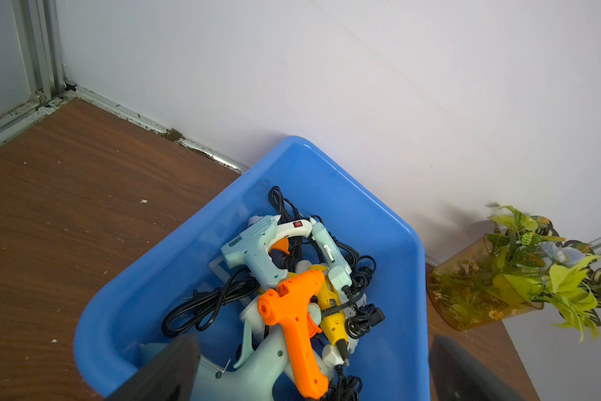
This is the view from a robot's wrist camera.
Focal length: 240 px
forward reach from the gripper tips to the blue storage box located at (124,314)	6.4 centimetres
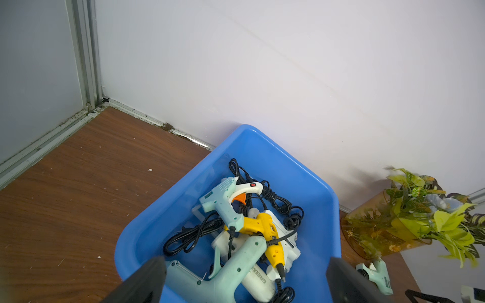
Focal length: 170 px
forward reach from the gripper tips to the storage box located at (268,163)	37.1 centimetres
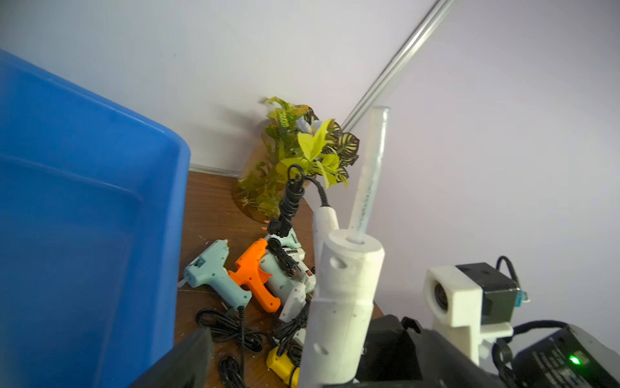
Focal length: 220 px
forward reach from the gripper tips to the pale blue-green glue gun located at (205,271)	20.4 centimetres
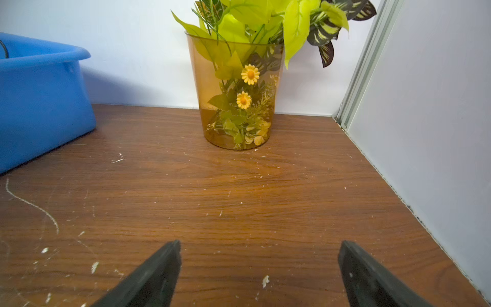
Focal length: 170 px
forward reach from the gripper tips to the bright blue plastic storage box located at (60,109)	20.6 centimetres
